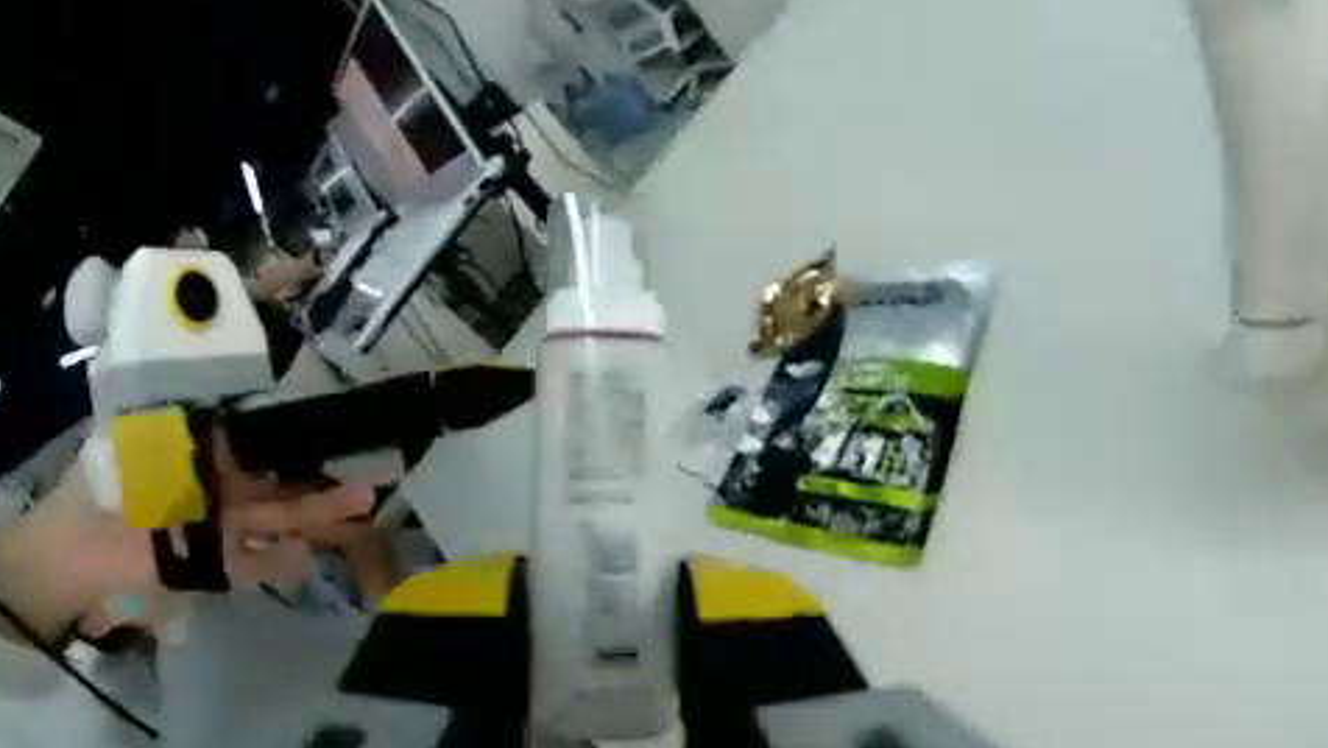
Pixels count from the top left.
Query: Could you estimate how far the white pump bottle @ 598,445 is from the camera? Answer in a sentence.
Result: The z-distance from the camera to the white pump bottle @ 598,445 is 109 mm.
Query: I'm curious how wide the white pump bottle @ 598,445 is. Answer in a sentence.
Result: The width across the white pump bottle @ 598,445 works out to 23 mm.
